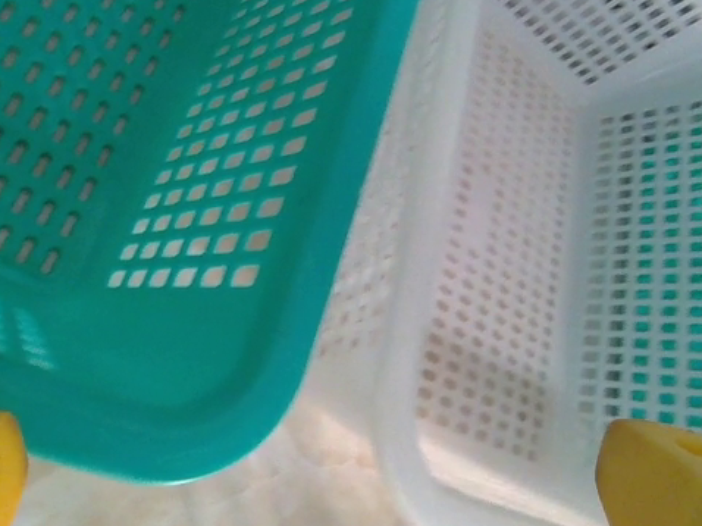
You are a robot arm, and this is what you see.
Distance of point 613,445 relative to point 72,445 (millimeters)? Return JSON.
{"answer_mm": 94}
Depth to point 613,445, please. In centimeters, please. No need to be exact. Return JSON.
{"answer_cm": 10}
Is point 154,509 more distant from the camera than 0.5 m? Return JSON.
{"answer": false}
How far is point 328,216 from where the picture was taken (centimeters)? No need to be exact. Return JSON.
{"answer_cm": 15}
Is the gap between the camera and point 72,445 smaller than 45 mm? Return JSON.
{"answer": false}
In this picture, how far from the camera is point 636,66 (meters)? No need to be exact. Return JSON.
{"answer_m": 0.41}
